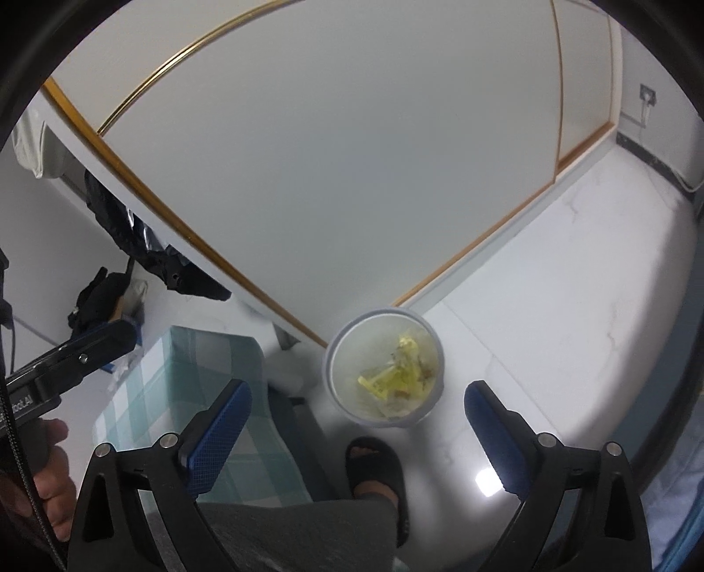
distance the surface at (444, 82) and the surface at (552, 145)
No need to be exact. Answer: 319mm
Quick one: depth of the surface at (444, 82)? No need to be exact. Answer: 213mm
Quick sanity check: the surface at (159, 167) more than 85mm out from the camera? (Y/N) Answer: Y
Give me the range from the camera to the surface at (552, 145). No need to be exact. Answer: 355mm
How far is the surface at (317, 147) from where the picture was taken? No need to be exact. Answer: 229mm
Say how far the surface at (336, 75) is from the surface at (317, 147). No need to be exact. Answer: 76mm
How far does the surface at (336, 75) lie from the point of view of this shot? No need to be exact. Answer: 179mm
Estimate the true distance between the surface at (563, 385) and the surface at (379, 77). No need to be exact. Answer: 572mm
